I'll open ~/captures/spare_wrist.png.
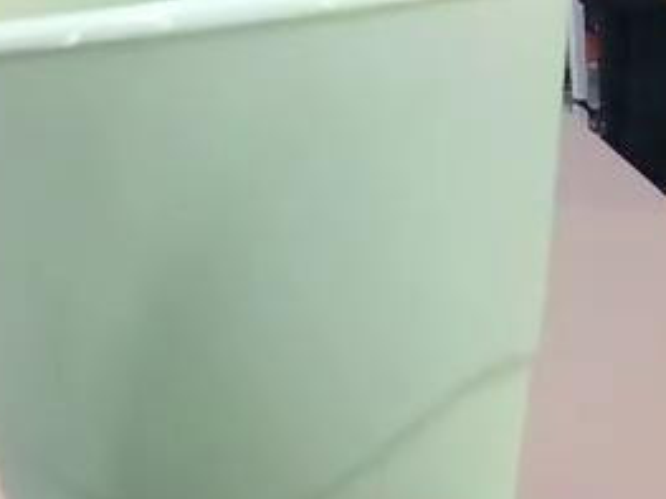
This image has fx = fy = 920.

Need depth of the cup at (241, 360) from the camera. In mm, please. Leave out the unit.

70

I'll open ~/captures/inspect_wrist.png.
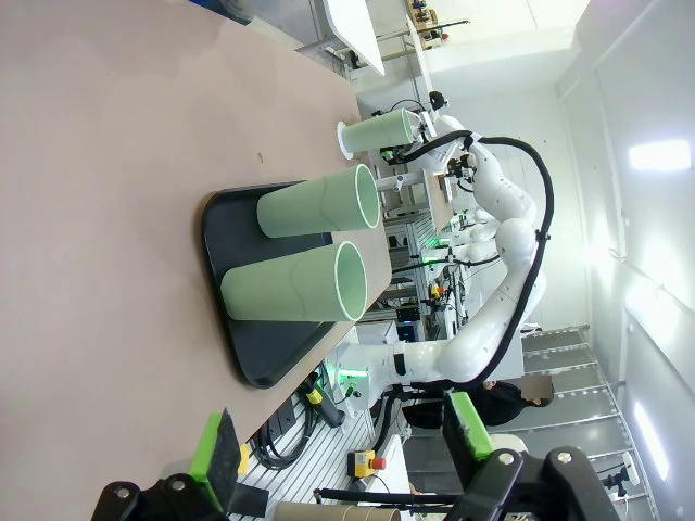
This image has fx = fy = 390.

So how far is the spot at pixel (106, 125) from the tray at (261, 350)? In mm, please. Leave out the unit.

343

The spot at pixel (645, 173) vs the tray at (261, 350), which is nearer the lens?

tray at (261, 350)

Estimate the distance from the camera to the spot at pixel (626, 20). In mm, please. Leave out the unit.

2313

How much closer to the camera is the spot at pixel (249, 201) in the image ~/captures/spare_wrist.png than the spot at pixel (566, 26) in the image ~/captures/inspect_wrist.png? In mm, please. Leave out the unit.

3125

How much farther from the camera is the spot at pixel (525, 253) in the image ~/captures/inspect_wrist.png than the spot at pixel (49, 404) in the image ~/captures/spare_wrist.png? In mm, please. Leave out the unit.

782

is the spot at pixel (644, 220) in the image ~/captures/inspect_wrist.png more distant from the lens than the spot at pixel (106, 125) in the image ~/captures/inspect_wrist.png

Yes

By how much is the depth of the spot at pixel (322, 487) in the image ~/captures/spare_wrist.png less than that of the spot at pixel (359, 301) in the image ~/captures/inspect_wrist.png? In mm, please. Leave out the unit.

376

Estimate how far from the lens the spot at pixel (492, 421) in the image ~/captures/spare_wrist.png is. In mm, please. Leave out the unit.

88

